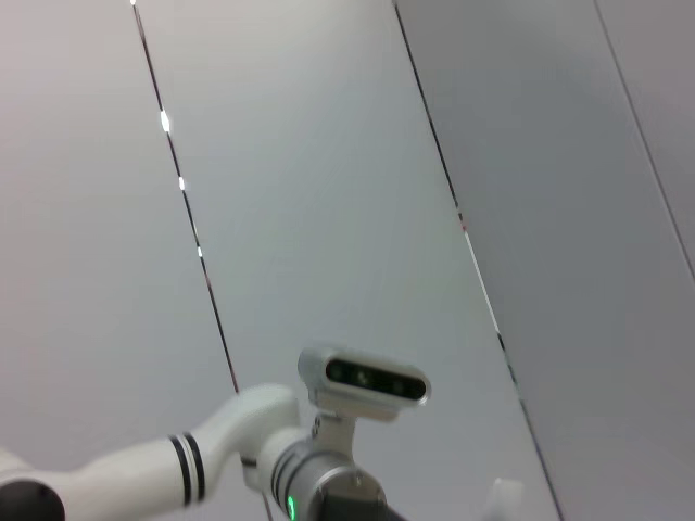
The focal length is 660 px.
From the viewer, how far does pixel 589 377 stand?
0.830 m

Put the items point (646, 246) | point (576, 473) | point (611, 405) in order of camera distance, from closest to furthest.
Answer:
point (646, 246)
point (611, 405)
point (576, 473)

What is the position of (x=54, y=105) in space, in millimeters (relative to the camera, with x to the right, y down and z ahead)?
(-407, -212, 900)

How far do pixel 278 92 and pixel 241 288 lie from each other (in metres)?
0.304

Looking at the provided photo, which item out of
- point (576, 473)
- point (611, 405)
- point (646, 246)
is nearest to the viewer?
point (646, 246)

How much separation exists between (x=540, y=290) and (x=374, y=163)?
1.046ft

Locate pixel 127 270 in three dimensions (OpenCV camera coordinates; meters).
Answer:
(-0.306, 0.012, 0.890)

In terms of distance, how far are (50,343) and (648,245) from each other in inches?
28.33

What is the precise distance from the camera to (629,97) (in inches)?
25.85

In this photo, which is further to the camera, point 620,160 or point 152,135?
point 152,135

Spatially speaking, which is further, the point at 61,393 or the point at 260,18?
the point at 260,18

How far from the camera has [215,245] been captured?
931 mm

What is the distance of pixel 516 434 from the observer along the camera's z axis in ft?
3.227

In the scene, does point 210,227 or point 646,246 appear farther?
point 210,227

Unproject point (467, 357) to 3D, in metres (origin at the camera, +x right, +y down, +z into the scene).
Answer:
(0.169, 0.144, 0.989)

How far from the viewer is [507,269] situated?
94.4 centimetres

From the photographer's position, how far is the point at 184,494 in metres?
0.515

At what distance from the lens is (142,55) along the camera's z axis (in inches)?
37.28

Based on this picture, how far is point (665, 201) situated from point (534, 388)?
0.398 metres

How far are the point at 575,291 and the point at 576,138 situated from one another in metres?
0.190

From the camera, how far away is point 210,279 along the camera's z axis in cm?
92.1

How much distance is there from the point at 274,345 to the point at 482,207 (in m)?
0.363

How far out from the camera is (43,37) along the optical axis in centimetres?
91.4
